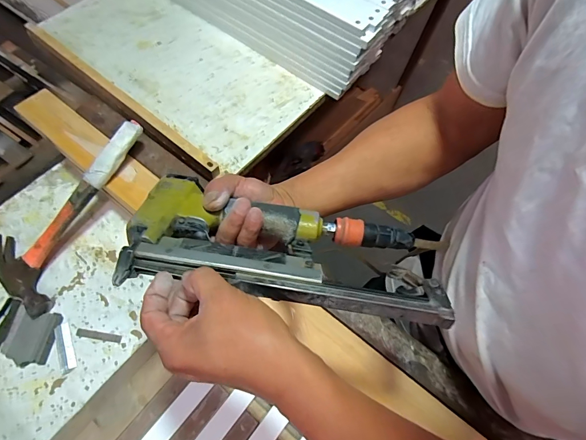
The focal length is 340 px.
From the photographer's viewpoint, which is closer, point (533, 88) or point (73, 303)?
point (533, 88)

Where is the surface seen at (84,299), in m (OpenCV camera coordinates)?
(-0.298, 0.114, 0.451)

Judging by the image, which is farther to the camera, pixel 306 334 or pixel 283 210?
pixel 306 334

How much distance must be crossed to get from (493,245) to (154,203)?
29.8 cm

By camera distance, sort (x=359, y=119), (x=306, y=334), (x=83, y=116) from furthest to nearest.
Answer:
1. (x=359, y=119)
2. (x=83, y=116)
3. (x=306, y=334)

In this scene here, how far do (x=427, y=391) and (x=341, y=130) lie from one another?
115.2 cm

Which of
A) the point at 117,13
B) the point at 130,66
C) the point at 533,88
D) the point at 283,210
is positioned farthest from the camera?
the point at 117,13

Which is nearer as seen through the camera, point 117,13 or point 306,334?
point 306,334

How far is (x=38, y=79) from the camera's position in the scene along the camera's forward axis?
58.89 inches

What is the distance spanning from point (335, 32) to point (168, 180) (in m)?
0.419

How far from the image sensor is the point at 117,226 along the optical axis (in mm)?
510

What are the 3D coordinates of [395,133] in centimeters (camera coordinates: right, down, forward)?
(10.9, -9.2, 38.7)

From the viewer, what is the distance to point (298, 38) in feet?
2.126

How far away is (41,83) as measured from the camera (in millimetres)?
1497

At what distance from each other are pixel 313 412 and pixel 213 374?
0.207 feet

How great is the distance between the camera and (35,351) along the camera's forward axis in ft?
1.352

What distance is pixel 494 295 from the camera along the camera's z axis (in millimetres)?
306

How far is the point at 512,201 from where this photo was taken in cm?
26.9

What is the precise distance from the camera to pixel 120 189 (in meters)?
0.475

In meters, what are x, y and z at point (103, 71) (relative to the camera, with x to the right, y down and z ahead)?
(-0.373, -0.289, 0.650)

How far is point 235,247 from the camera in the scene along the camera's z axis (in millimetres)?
284

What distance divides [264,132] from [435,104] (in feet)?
1.056

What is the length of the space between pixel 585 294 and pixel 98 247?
1.775ft
